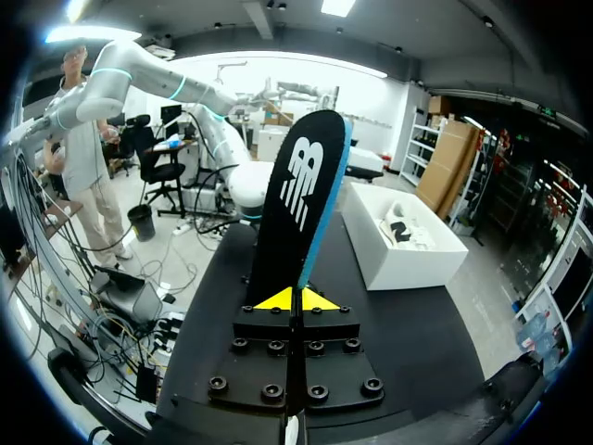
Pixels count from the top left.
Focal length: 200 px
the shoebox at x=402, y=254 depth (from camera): 0.38 meters
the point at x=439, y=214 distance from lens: 2.75 meters
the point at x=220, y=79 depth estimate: 1.45 meters
